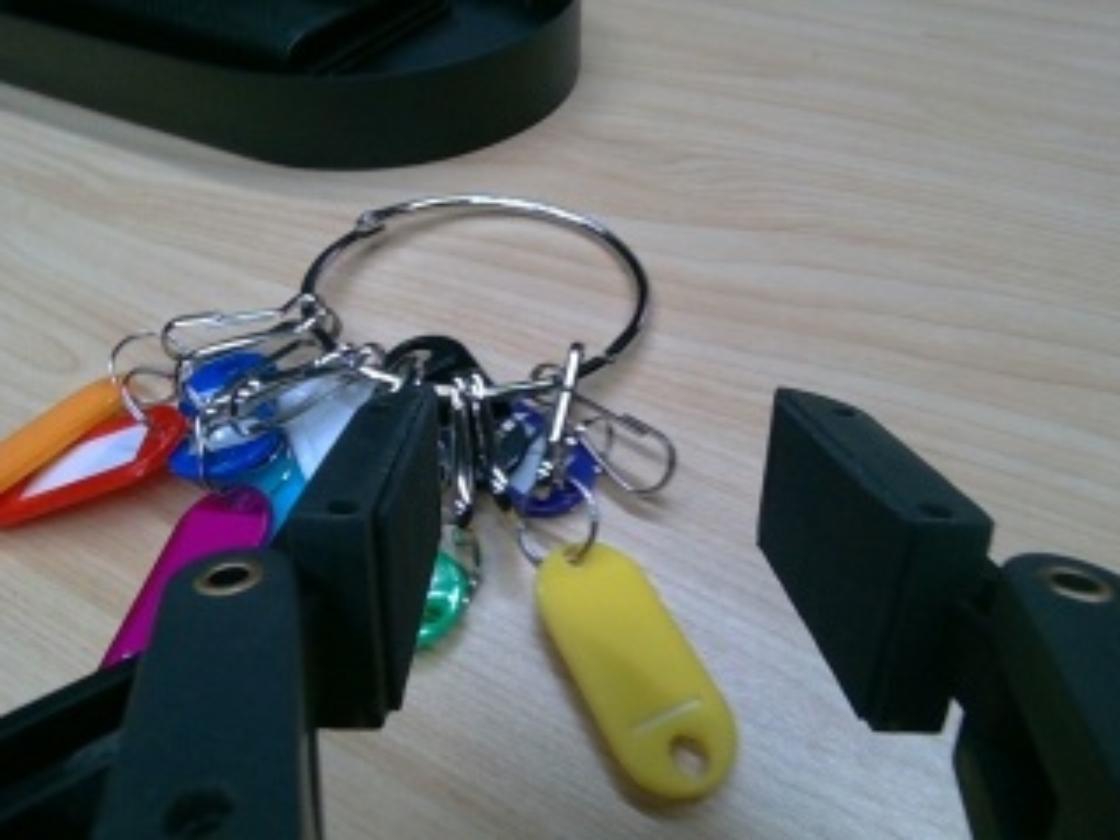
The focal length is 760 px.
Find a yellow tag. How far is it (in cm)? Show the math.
Position in the image: (652, 698)
Edges: (556, 550), (710, 792)
Size in the image = sqrt((710 - 556)**2 + (792 - 550)**2) = 287 px
Physical size ~ 4.7 cm
Depth = focal length * physical size / size in the image = 760 * 4.7 / 287 = 12.4 cm
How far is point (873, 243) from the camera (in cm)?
21.4
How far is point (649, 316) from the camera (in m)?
0.19
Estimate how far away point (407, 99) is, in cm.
22.6
